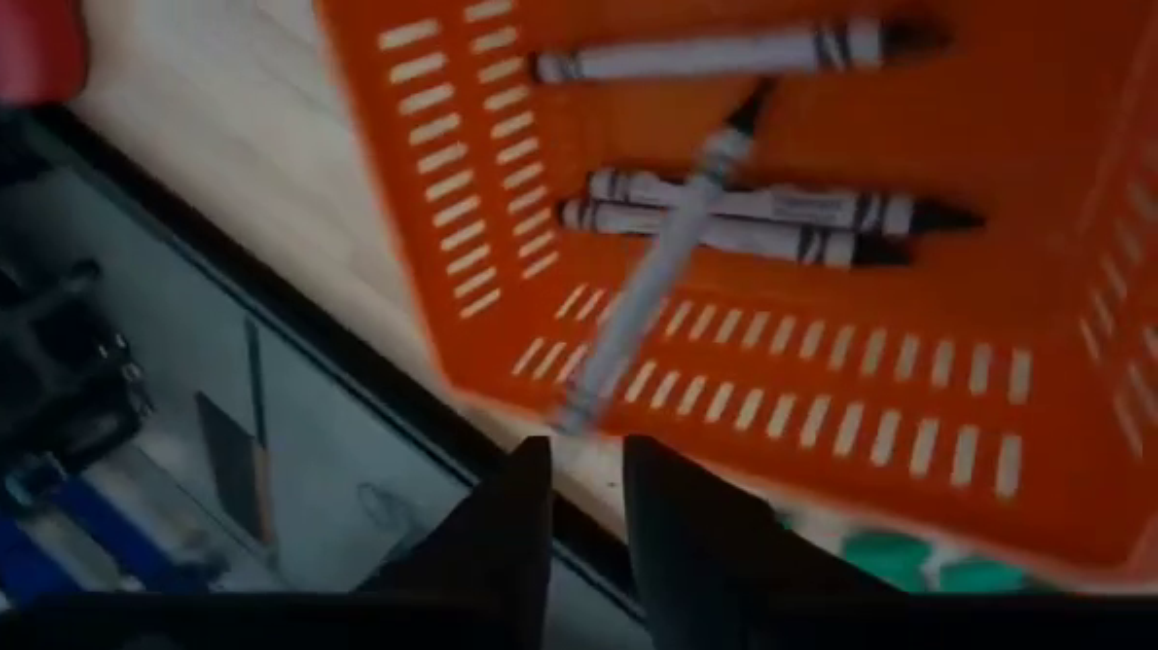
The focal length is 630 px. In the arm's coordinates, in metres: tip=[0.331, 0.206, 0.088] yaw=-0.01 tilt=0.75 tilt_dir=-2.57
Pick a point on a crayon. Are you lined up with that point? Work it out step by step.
Crayon: pixel (853, 45)
Going straight down, the gripper lands at: (774, 264)
Offset right in the image ≈ 0.003 m
Offset up in the image ≈ 0.050 m
Image right, in the arm's axes = (cos(yaw), sin(yaw)) = (cos(-0.01), sin(-0.01)) = (1.000, -0.010)
Image up, in the arm's axes = (-sin(yaw), cos(yaw)) = (0.010, 1.000)
Move = offset right * image right + offset up * image up = 0.003 * (1.000, -0.010) + 0.050 * (0.010, 1.000) = (0.004, 0.050) m
Goal = tip + move = (0.331, 0.206) + (0.004, 0.050) = (0.335, 0.256) m
Length of the move = sqrt(0.004^2 + 0.050^2) = 0.050 m
Lined up (within 0.02 m)? 0.050 >= 0.02, so no
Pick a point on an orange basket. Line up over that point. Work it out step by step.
Orange basket: pixel (927, 392)
Going straight down, the gripper lands at: (774, 264)
Offset right in the image ≈ 0.042 m
Offset up in the image ≈ -0.011 m
Image right, in the arm's axes = (cos(yaw), sin(yaw)) = (cos(-0.01), sin(-0.01)) = (1.000, -0.010)
Image up, in the arm's axes = (-sin(yaw), cos(yaw)) = (0.010, 1.000)
Move = offset right * image right + offset up * image up = 0.042 * (1.000, -0.010) + (-0.011) * (0.010, 1.000) = (0.042, -0.011) m
Goal = tip + move = (0.331, 0.206) + (0.042, -0.011) = (0.373, 0.195) m
Length of the move = sqrt(0.042^2 + (-0.011)^2) = 0.043 m
Already lined up (within 0.02 m)? 0.043 >= 0.02, so no
